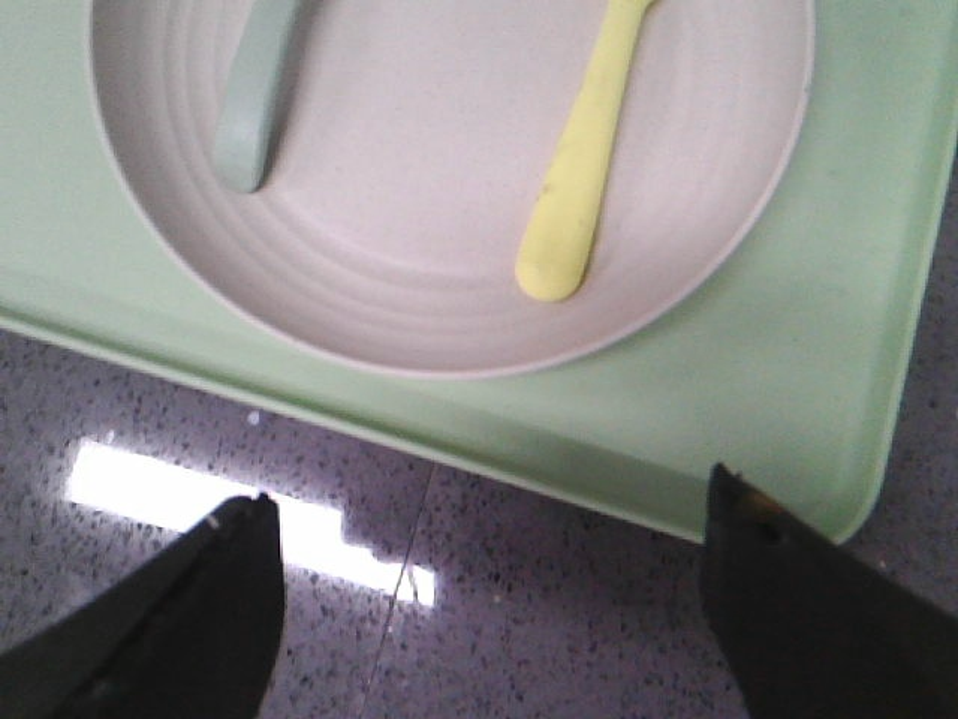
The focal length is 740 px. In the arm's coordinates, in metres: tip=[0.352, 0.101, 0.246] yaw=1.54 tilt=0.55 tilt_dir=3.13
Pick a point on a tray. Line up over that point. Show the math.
Tray: pixel (773, 375)
Where the gripper would land: (496, 512)
Offset right in the picture ≈ 0.092 m
Offset up in the picture ≈ 0.043 m
Picture right, in the arm's axes = (cos(yaw), sin(yaw)) = (cos(1.54), sin(1.54)) = (0.031, 1.000)
Picture up, in the arm's axes = (-sin(yaw), cos(yaw)) = (-1.000, 0.031)
Move = offset right * picture right + offset up * picture up = 0.092 * (0.031, 1.000) + 0.043 * (-1.000, 0.031) = (-0.040, 0.093) m
Goal = tip + move = (0.352, 0.101) + (-0.040, 0.093) = (0.312, 0.194) m
Distance to move = sqrt((-0.040)^2 + 0.093^2) = 0.101 m
Lined up already (within 0.02 m)? 0.101 >= 0.02, so no
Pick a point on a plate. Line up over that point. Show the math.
Plate: pixel (370, 253)
Where the gripper would land: (496, 512)
Offset right in the picture ≈ -0.040 m
Offset up in the picture ≈ 0.087 m
Picture right, in the arm's axes = (cos(yaw), sin(yaw)) = (cos(1.54), sin(1.54)) = (0.031, 1.000)
Picture up, in the arm's axes = (-sin(yaw), cos(yaw)) = (-1.000, 0.031)
Move = offset right * picture right + offset up * picture up = -0.040 * (0.031, 1.000) + 0.087 * (-1.000, 0.031) = (-0.088, -0.037) m
Goal = tip + move = (0.352, 0.101) + (-0.088, -0.037) = (0.264, 0.064) m
Distance to move = sqrt((-0.088)^2 + (-0.037)^2) = 0.095 m
Lined up already (within 0.02 m)? 0.095 >= 0.02, so no
